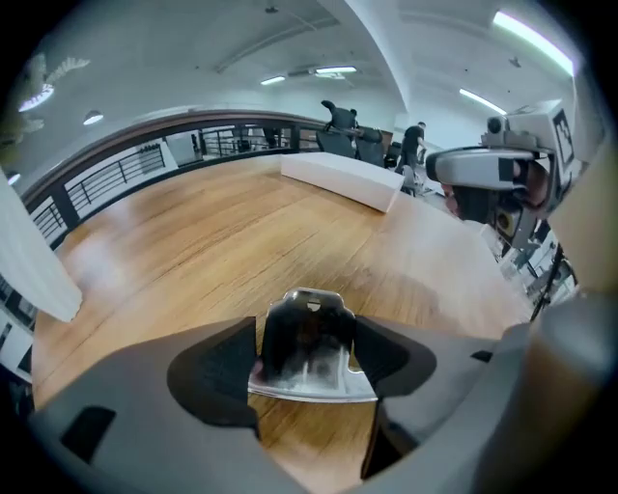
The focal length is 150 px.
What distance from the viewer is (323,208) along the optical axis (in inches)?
10.99

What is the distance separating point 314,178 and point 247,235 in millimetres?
250

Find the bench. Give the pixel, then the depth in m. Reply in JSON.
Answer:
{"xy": [241, 233], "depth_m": 0.199}

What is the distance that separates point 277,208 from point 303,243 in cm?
10.3

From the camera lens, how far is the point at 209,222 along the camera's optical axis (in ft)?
0.688

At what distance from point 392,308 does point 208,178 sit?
1.711 feet

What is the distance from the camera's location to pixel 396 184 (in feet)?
0.909

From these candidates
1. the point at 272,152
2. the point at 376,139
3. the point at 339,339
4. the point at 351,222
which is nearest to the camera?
the point at 339,339

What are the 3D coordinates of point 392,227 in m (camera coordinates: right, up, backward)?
(0.167, 0.039, -0.261)

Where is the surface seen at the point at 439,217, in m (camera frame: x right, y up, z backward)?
(0.390, 0.087, -0.337)

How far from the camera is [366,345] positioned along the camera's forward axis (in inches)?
2.75

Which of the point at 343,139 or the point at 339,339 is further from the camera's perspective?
the point at 343,139

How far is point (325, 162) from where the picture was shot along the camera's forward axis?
0.352m

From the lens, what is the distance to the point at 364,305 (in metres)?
0.138

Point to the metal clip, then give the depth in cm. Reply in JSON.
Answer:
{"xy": [304, 329], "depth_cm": 7.5}

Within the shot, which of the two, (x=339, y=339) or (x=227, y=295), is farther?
(x=227, y=295)

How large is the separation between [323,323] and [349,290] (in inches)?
3.18

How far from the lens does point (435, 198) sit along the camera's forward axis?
11.106 feet

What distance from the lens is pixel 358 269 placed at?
0.173 m
